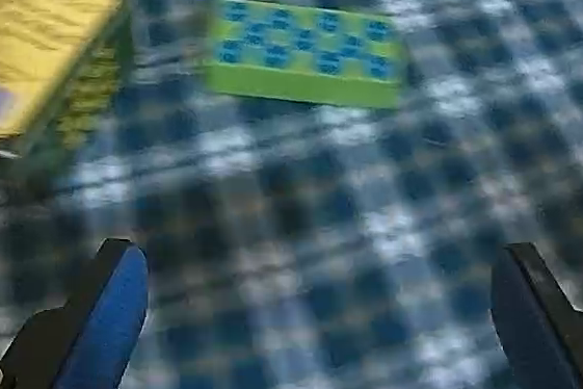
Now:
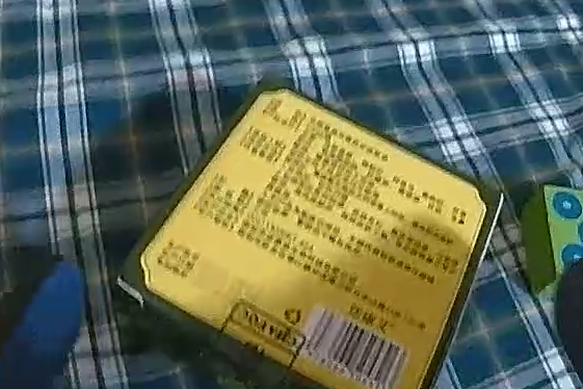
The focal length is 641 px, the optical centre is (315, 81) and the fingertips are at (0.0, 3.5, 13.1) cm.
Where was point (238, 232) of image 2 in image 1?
out of view
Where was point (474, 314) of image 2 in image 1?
[144, 100]
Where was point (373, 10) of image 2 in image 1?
out of view
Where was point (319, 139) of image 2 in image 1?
out of view
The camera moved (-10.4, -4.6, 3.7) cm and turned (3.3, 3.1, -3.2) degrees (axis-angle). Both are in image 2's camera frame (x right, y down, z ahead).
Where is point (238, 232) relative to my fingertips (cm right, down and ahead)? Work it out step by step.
Match in image 1: out of view, so can't triangulate
Depth ≈ 12.4 cm
Right of the camera = (x − centre x) × depth ÷ focal length = (238 − 315) × 12.4 ÷ 641 = -1.5 cm
Down from the camera = (y − centre y) × depth ÷ focal length = (232 − 81) × 12.4 ÷ 641 = 2.9 cm
From the fingertips = (right, down, depth) − fingertips = (-1.5, 2.9, 12.4) − (0.0, 3.5, 13.1) = (-1.5, -0.6, -0.7) cm
Between the fingers? yes
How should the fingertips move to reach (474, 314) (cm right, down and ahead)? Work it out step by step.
Match in image 1: (144, 100)
Lens distortion: large, but it has little effect on this depth
With the camera's turn undone = (144, 100) rotated by (-3.3, -3.1, 3.2) degrees = (104, 127)
Parallax in x = 104 − 474 = -370 px
Pixels from centre = 104 − 315 = -211 px
Depth = (focal length × move right − pixels from centre × move ahead) ÷ parallax = (641 × (-10.4) − (-211) × 3.7) ÷ (-370) = (-6666.4 − (-780.7)) ÷ (-370) = -5885.7 ÷ (-370) = 15.9 cm
Right of the camera ≈ 4.2 cm
Down from the camera ≈ 6.2 cm
From the fingertips = (right, down, depth) − fingertips = (4.2, 6.2, 15.9) − (0.0, 3.5, 13.1) = (4.2, 2.7, 2.8) cm
Between the fingers? no
